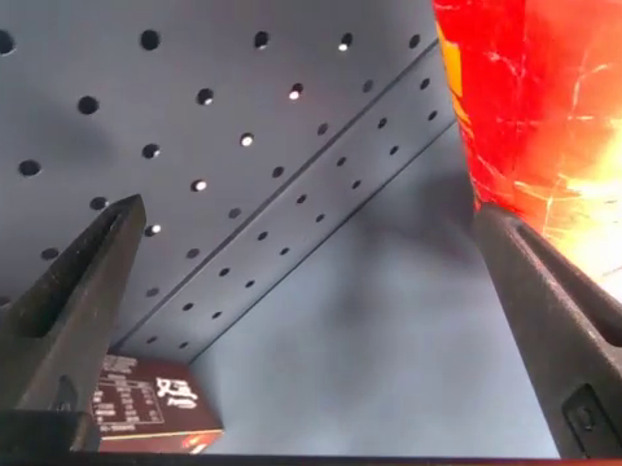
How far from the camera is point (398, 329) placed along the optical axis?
0.196m

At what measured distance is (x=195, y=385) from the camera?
21.7cm

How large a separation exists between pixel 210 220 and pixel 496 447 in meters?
0.143

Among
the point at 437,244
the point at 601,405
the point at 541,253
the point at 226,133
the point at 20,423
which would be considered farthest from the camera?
the point at 437,244

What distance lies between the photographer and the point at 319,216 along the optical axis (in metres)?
0.216

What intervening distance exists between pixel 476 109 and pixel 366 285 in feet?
0.407

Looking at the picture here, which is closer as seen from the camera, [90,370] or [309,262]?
[90,370]

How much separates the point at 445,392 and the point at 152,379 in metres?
0.129

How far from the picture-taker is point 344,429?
0.188 metres

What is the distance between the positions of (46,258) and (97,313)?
0.061m

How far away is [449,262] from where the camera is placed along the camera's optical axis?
20.0 centimetres

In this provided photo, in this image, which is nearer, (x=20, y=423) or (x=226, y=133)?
(x=20, y=423)

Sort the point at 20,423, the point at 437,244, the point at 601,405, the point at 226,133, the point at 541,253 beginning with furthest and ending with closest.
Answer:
the point at 437,244
the point at 226,133
the point at 541,253
the point at 601,405
the point at 20,423

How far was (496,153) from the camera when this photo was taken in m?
0.106

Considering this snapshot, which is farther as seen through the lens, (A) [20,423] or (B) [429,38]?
(B) [429,38]

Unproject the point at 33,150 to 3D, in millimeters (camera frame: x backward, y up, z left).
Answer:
(-113, 23, 79)

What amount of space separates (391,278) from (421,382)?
0.048 meters

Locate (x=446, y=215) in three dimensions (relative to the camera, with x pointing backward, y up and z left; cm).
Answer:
(-21.0, 0.8, -6.5)

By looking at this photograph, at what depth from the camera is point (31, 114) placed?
0.353ft

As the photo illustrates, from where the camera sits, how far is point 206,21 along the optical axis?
12.2 cm

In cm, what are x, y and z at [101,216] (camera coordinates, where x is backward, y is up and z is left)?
(-10.9, 0.4, 5.6)

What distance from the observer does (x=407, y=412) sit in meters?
0.182

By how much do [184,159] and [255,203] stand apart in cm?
4.3
